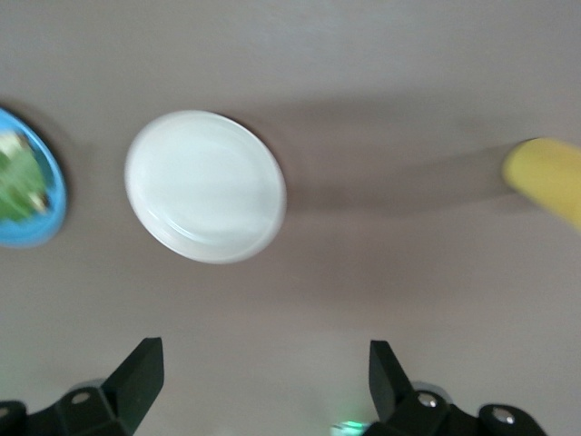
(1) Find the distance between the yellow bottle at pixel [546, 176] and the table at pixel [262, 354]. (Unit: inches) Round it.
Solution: 18 in
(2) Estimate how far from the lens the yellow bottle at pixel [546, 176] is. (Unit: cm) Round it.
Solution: 35 cm
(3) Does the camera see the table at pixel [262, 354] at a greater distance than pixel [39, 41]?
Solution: Yes
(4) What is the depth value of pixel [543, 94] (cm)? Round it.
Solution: 39 cm
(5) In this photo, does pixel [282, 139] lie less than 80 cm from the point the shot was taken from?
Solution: Yes
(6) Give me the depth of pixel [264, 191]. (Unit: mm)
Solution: 451 mm
